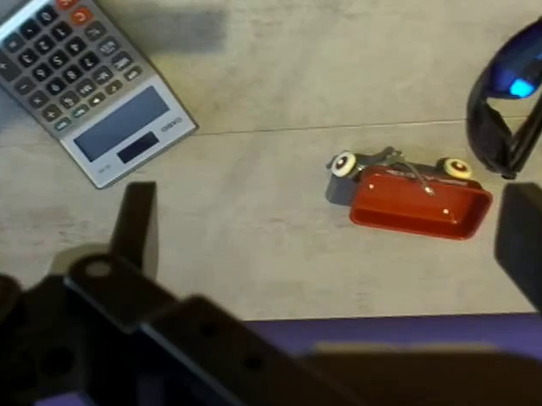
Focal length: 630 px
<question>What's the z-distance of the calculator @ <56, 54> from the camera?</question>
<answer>I'd estimate 44.9 cm.</answer>
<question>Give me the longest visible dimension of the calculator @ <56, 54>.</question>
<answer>About 14.3 cm.</answer>
